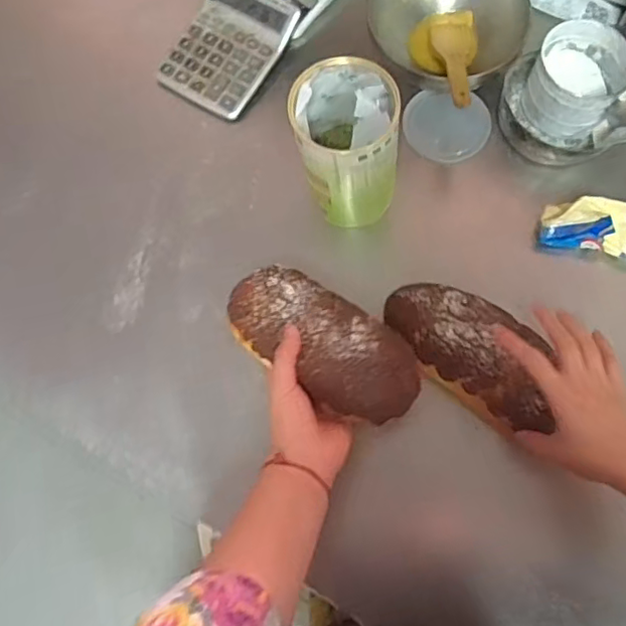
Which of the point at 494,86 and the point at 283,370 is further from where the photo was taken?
the point at 494,86

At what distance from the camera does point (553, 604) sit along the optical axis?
620 mm

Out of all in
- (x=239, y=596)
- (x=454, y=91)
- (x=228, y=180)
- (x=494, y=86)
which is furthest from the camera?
(x=228, y=180)

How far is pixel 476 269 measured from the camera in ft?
2.55

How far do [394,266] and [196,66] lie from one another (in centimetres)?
37.9

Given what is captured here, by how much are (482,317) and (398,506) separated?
1.040ft

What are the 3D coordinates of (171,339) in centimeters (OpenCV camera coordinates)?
(-16.4, 2.4, 73.8)

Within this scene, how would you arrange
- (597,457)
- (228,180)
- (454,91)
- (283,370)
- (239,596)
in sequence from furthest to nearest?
(228,180) → (454,91) → (283,370) → (597,457) → (239,596)

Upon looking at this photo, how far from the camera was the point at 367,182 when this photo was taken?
61.6cm

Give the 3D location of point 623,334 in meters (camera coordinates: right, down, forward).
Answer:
(0.362, 0.021, 0.694)

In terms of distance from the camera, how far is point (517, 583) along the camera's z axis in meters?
0.64

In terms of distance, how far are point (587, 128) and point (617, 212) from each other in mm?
114

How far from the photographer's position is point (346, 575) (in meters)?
0.82

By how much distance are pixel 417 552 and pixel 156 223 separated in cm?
52.6

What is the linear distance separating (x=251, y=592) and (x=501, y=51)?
2.174 feet

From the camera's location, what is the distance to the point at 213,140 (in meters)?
0.79

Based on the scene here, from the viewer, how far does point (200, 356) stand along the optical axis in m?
0.73

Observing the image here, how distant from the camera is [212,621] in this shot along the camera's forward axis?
417mm

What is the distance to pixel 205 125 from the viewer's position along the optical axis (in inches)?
31.46

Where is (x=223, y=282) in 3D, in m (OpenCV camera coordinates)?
(-0.107, -0.044, 0.755)

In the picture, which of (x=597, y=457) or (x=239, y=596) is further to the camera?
(x=597, y=457)

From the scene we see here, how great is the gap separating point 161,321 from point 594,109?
0.57 m
